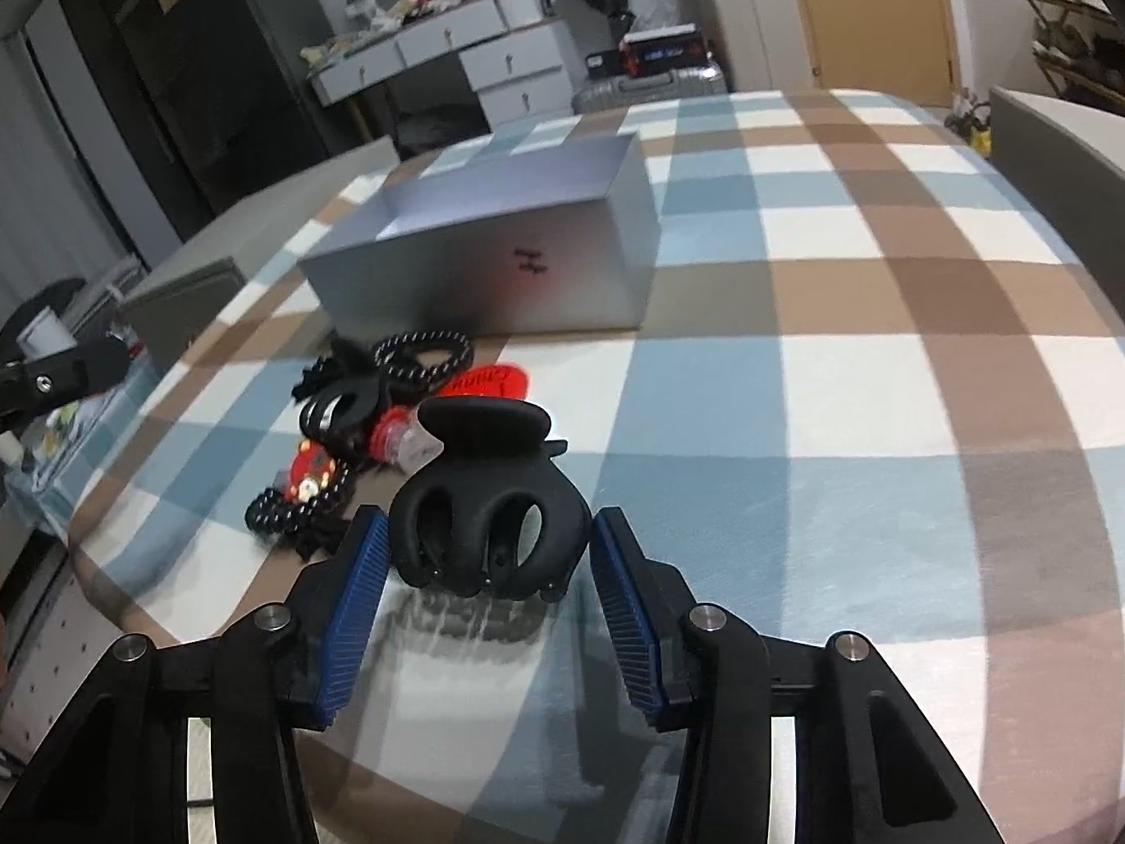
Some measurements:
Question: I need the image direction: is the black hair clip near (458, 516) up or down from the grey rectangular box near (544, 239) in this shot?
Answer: Down.

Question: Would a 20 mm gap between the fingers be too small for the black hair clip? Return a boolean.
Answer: True

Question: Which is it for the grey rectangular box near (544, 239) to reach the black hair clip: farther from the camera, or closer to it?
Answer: Closer.

